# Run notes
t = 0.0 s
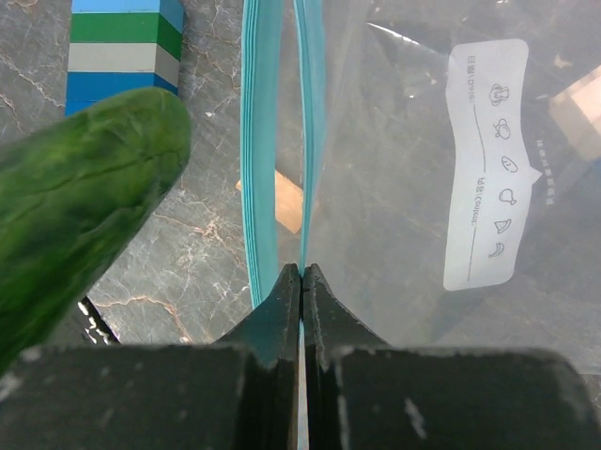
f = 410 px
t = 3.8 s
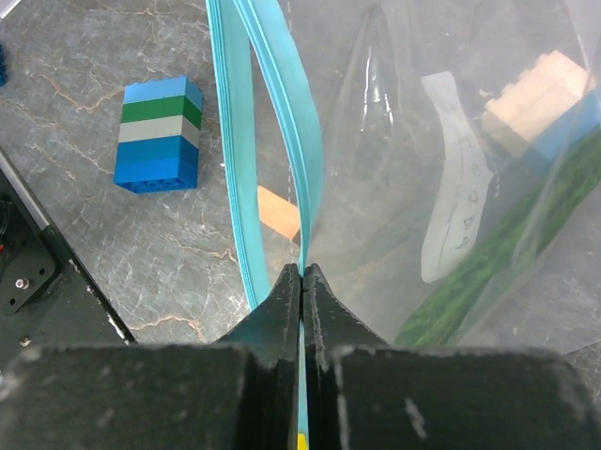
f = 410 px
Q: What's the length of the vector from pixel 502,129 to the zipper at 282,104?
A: Close to 25.6 cm.
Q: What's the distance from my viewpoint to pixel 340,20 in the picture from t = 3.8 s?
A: Close to 37.4 cm.
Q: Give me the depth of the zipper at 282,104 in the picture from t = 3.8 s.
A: Roughly 11.0 cm from the viewpoint.
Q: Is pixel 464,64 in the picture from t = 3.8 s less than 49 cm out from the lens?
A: Yep
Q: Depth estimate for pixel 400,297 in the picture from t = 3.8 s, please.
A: Depth: 30.2 cm.
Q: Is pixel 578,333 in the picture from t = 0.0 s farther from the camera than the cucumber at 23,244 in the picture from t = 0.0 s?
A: Yep
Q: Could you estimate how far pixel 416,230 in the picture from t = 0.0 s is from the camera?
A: About 26.0 cm from the camera.
